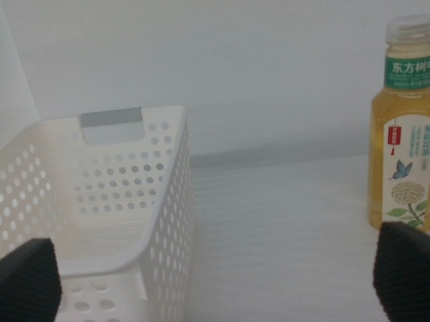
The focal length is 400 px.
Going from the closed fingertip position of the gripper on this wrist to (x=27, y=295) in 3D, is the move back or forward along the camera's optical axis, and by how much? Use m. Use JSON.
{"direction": "back", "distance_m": 0.036}

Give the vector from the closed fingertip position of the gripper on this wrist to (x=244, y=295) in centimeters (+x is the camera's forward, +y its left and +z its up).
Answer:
(25.9, -2.7, -9.6)

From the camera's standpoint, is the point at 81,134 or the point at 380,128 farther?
the point at 81,134

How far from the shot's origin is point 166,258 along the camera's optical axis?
0.974ft

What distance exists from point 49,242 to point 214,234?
366 mm

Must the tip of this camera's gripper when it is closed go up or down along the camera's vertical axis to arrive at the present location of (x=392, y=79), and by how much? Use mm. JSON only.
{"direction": "up", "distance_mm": 102}

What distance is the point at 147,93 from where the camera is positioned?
594 mm

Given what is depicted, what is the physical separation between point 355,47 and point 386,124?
0.753 feet

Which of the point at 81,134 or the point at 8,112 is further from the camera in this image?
the point at 8,112

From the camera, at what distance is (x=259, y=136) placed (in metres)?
0.62

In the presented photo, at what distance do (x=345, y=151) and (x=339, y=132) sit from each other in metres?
0.04

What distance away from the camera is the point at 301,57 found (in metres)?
0.57

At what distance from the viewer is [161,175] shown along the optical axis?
0.47 meters

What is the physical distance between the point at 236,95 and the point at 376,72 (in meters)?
0.20

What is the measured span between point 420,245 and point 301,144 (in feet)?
1.78

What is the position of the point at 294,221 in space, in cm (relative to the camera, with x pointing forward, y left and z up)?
(46.5, -9.0, -6.9)

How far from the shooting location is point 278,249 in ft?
1.40

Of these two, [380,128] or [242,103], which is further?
[242,103]

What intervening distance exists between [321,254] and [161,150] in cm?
20.6

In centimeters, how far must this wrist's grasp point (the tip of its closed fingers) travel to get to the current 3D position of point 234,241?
33.6

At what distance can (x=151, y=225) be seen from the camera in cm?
24.6

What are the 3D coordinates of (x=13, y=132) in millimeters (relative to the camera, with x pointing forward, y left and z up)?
(618, 309, 43)

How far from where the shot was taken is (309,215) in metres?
0.47

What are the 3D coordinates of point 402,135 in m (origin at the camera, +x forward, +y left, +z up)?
(0.368, -0.167, 0.023)

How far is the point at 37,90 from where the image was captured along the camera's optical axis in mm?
597

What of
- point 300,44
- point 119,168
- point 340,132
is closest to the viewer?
point 119,168

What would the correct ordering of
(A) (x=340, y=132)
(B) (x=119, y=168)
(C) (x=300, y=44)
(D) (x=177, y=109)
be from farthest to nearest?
(A) (x=340, y=132)
(C) (x=300, y=44)
(B) (x=119, y=168)
(D) (x=177, y=109)
